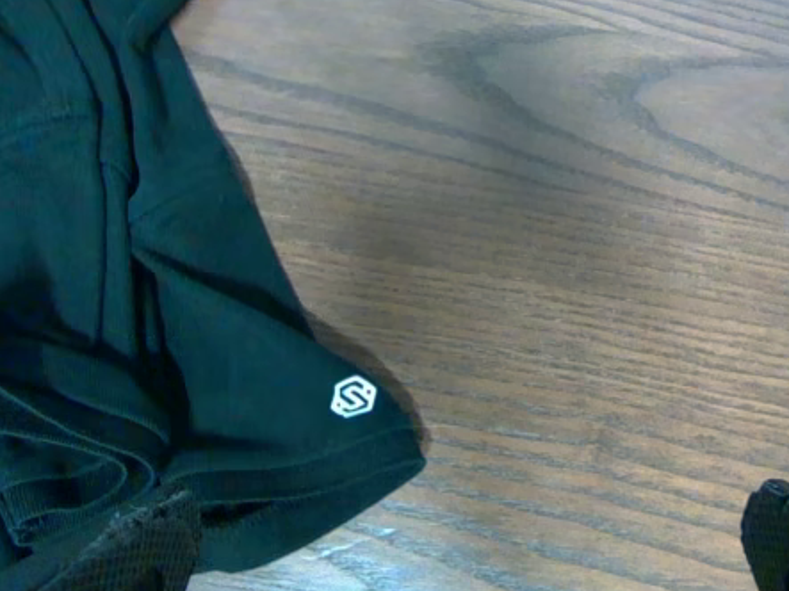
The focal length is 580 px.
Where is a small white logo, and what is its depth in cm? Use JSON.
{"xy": [353, 399], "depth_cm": 23.9}
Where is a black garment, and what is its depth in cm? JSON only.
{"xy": [120, 372], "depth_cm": 22.0}
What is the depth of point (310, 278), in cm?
26.5
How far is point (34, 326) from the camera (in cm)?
22.1
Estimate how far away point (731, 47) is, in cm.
31.5
